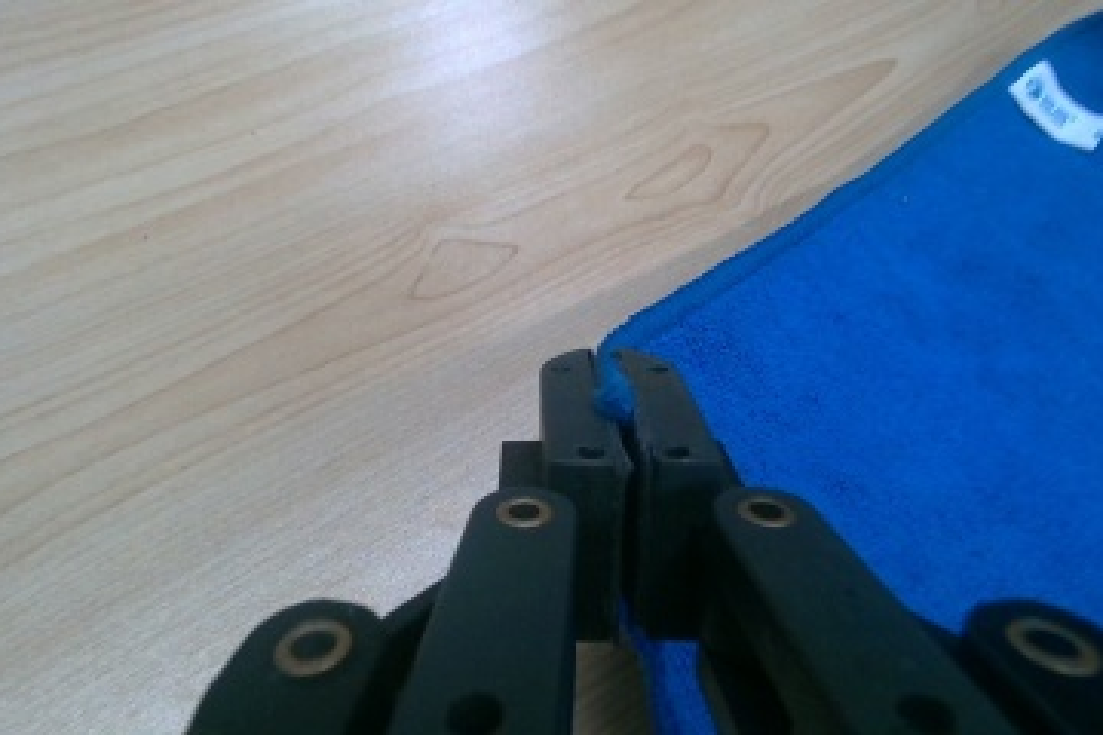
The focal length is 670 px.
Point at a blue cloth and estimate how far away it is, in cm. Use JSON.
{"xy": [926, 350], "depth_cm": 17.5}
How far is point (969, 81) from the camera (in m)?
0.24
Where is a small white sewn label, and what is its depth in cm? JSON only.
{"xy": [1067, 120], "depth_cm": 22.3}
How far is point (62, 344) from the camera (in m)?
0.14
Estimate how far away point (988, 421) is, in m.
0.17
